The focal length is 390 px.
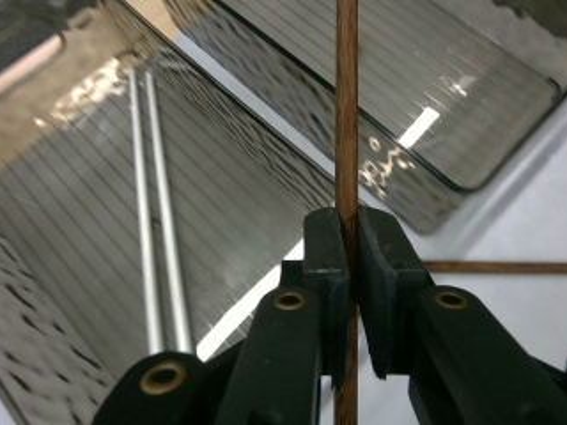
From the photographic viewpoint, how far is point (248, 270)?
9.25 inches

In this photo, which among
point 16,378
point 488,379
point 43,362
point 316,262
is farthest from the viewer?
point 43,362

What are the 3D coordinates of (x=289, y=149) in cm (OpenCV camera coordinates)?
(0.3, -3.0, 18.2)

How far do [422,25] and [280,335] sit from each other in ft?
0.950

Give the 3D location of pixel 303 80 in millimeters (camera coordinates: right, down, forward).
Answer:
(11, -68, 198)

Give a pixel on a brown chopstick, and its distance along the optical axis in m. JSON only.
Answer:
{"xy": [346, 107], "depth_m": 0.086}

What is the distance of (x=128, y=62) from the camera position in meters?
0.294

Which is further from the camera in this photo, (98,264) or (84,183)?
(84,183)

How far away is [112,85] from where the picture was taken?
29.0 cm

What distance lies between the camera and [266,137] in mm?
196

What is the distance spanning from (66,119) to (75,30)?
60mm

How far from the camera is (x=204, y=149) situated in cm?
26.4

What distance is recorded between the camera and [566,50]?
0.255 m

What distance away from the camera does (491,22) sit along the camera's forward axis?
25.8cm

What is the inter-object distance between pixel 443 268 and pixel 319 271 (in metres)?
0.177

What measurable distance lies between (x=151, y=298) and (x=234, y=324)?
53 millimetres

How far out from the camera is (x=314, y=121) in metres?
0.227

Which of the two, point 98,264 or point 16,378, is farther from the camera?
point 98,264
